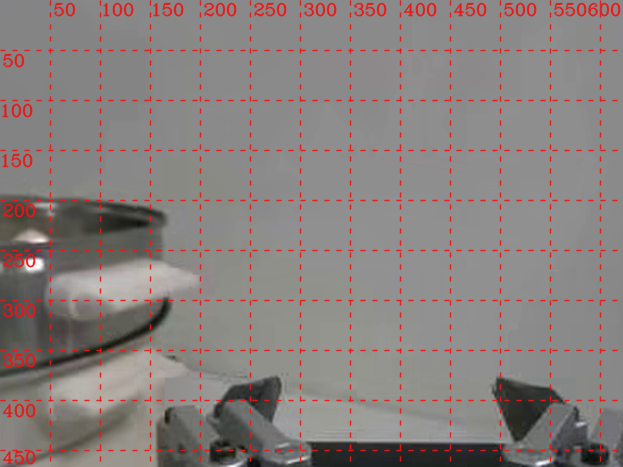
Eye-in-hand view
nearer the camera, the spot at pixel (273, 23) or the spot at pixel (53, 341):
spot at pixel (53, 341)
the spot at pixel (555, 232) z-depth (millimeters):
535
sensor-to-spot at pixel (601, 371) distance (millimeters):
534
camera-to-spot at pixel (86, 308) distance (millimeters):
318
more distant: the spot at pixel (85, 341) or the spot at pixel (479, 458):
spot at pixel (85, 341)
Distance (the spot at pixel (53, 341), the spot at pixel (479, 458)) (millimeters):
260
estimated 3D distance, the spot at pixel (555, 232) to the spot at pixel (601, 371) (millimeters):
149
